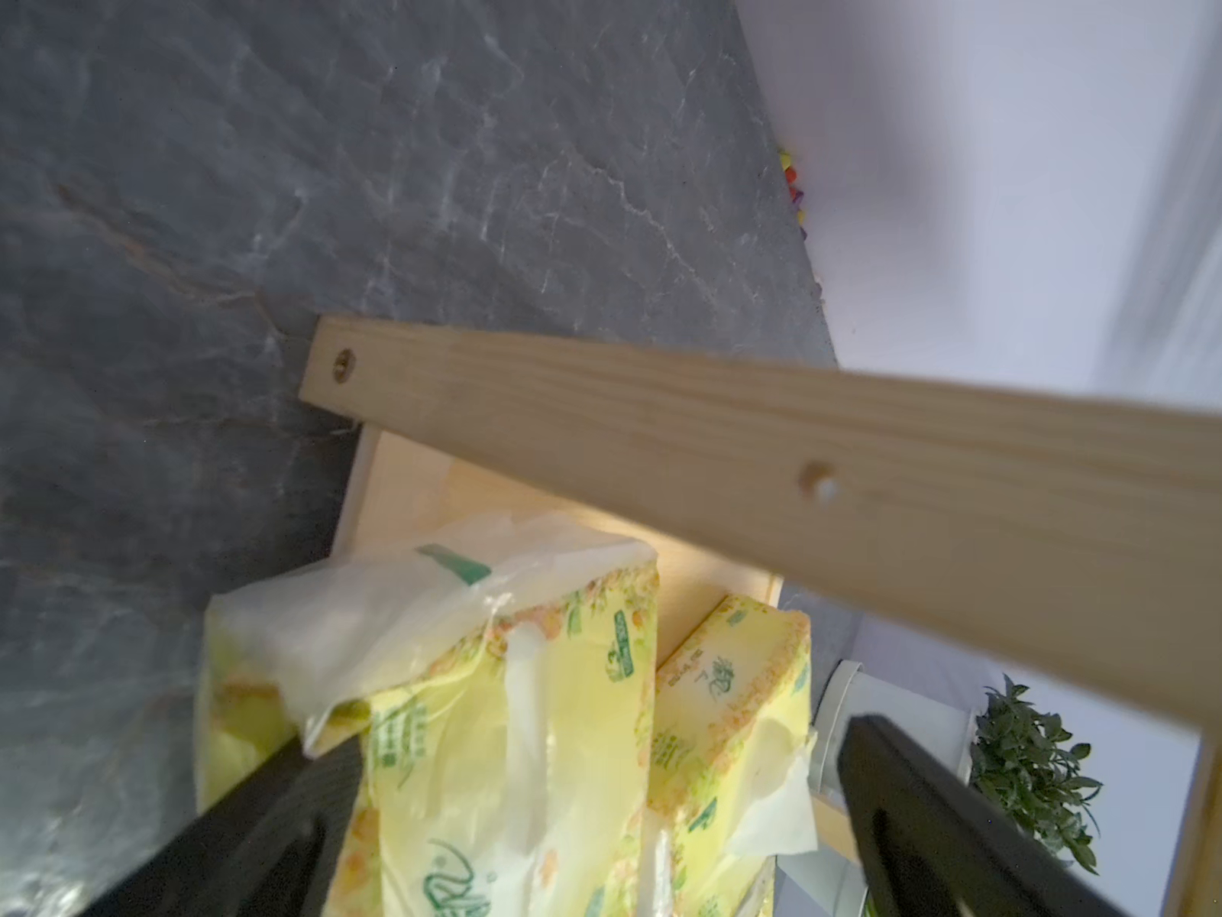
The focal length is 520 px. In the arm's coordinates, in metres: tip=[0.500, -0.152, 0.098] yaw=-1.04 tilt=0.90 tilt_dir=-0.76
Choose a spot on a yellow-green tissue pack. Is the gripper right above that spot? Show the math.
Yellow-green tissue pack: pixel (728, 750)
Going straight down, the gripper lands at: (374, 600)
Offset right in the picture ~ 0.096 m
Offset up in the picture ~ -0.077 m
Picture right, in the arm's axes = (cos(yaw), sin(yaw)) = (cos(-1.04), sin(-1.04)) = (0.506, -0.862)
Picture up, in the arm's axes = (-sin(yaw), cos(yaw)) = (0.862, 0.506)
Move = offset right * picture right + offset up * picture up = 0.096 * (0.506, -0.862) + (-0.077) * (0.862, 0.506) = (-0.018, -0.122) m
Goal = tip + move = (0.500, -0.152) + (-0.018, -0.122) = (0.482, -0.274) m
Length of the move = sqrt((-0.018)**2 + (-0.122)**2) = 0.123 m
Lined up (within 0.02 m)? 0.123 >= 0.02, so no
